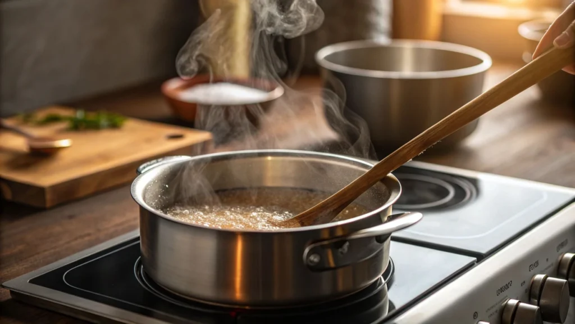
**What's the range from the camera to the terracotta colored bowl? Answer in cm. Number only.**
153.8

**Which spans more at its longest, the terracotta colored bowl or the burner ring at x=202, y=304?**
burner ring

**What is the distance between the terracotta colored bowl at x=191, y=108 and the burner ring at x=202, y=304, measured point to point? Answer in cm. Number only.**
64.8

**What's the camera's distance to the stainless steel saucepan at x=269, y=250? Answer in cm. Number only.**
86.8

